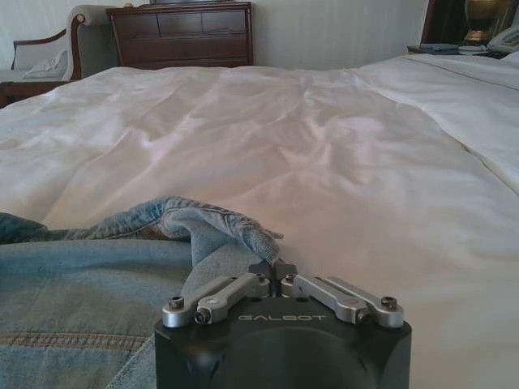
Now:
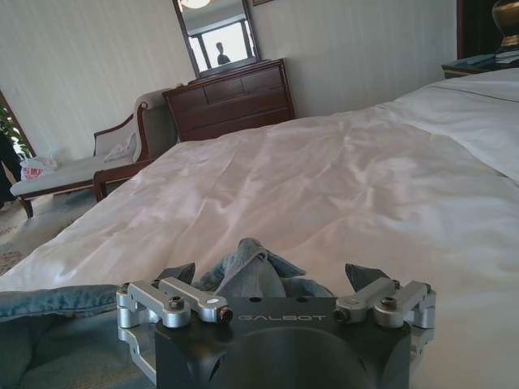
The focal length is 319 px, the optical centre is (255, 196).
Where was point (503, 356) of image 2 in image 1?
[479, 367]
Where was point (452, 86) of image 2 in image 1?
[422, 60]
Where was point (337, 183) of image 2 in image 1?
[291, 135]
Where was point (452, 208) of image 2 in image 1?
[420, 178]
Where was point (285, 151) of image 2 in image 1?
[236, 94]
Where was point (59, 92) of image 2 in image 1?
out of view
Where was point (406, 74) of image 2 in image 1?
[370, 52]
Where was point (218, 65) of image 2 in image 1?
out of view
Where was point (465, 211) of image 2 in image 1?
[433, 184]
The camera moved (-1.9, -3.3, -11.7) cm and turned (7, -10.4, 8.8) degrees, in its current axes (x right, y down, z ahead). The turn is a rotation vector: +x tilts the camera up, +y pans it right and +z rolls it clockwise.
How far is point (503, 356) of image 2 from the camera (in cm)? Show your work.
Match in image 1: (479, 367)
Lens distortion: small
Corrected for the turn = (479, 367) rotated by (-7, 10.4, -8.8) degrees = (640, 407)
Disparity in x = 640 - 503 = 137 px
Pixels from centre = 640 - 255 = 385 px
Depth = (focal length * move right - pixels from centre * move ahead) / disparity = (319 * (-1.9) - 385 * (-11.7)) / 137 = (-606.1 - (-4504.5)) / 137 = 3898.4 / 137 = 28.5 cm
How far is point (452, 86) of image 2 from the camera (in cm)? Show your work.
Match in image 1: (422, 60)
Lens distortion: small
Corrected for the turn = (422, 60) rotated by (-7, 10.4, -8.8) degrees = (470, 62)
Disparity in y = 62 - 86 = -24 px
Pixels from centre = 62 - 196 = -134 px
Depth = (focal length * move down - pixels from centre * move ahead) / disparity = (319 * (-3.3) - (-134) * (-11.7)) / (-24) = (-1052.7 - 1567.8) / (-24) = -2620.5 / (-24) = 109.2 cm
